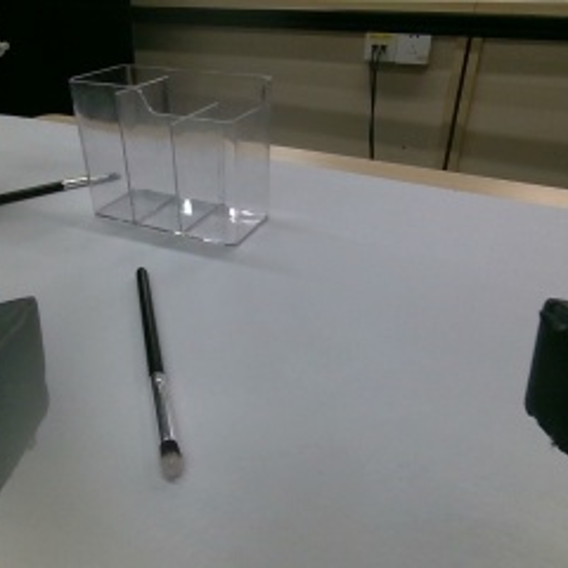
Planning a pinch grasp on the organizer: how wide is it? 5.2 inches
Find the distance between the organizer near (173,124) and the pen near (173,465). 8.1 inches
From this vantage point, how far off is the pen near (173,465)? 7.8 inches
